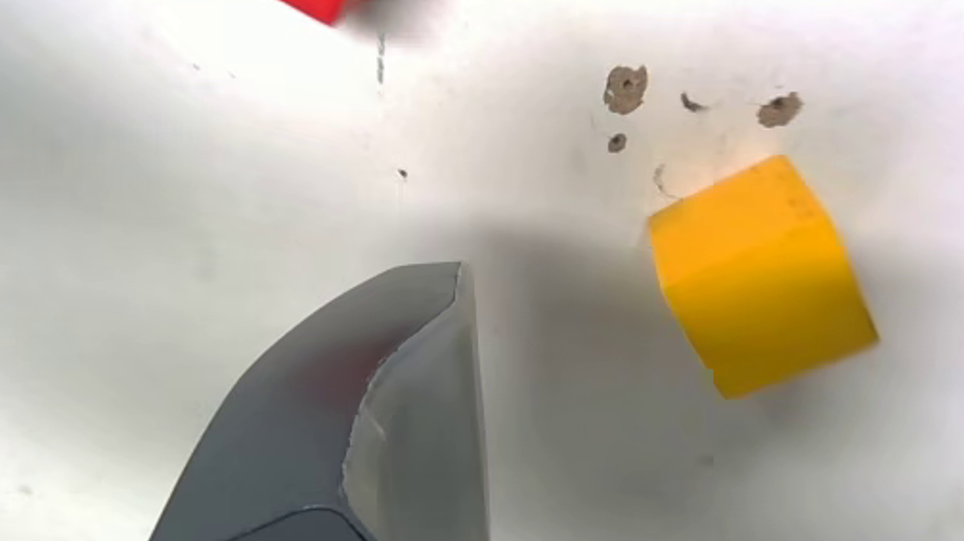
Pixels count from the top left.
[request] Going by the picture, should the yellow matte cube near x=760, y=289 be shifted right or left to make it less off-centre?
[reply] left
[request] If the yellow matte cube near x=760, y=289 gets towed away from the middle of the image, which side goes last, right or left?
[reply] left
